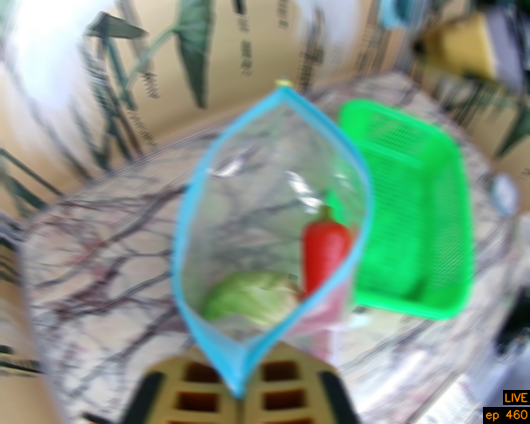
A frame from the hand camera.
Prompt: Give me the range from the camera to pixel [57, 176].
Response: 46.6 centimeters.

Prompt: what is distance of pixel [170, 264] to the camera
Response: 41.6 centimeters.

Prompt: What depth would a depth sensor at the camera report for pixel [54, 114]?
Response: 36.3 centimeters.

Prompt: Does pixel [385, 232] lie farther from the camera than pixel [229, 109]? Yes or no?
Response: No.

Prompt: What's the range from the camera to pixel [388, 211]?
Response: 44.7 centimeters.

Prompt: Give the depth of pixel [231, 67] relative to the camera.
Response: 48.5 centimeters.

